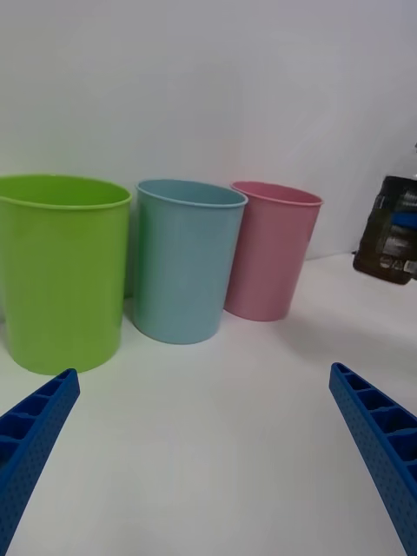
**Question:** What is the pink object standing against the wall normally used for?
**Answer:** It is normally used for holding waste or other small items.

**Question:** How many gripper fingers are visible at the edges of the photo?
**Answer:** Two fingers.

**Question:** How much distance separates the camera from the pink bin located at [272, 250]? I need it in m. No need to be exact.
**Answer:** around 0.56 m

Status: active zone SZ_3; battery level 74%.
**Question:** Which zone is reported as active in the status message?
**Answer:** SZ_3

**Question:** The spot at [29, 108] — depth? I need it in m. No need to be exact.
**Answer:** around 0.42 m

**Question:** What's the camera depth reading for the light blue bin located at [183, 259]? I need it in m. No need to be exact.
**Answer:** around 0.45 m

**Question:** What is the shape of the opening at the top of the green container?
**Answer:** The opening of the green container is round.

